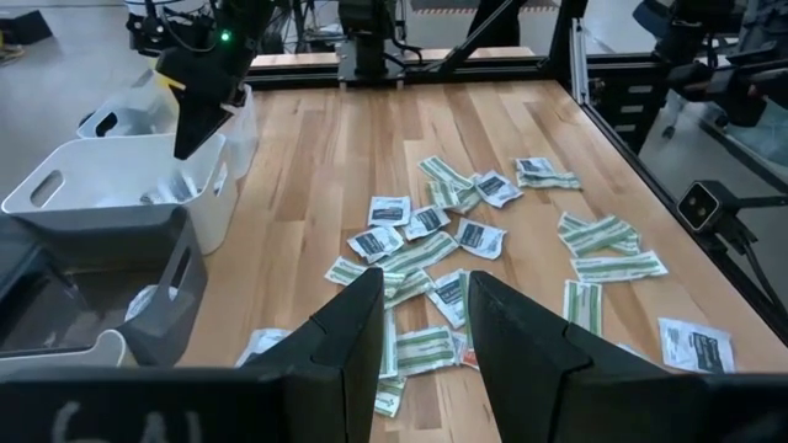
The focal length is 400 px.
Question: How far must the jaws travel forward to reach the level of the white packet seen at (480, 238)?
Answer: About 324 millimetres, forward only.

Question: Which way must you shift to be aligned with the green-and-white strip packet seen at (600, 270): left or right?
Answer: Looks like right.

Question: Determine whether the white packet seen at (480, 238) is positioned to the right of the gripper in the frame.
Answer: yes

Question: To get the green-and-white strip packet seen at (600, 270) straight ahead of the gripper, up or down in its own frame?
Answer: Move down.

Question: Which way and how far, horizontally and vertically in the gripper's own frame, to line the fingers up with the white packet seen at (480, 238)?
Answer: You'd move 84 millimetres to the right and 113 millimetres down.

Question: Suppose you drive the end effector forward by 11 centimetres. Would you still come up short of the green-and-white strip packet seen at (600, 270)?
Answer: yes

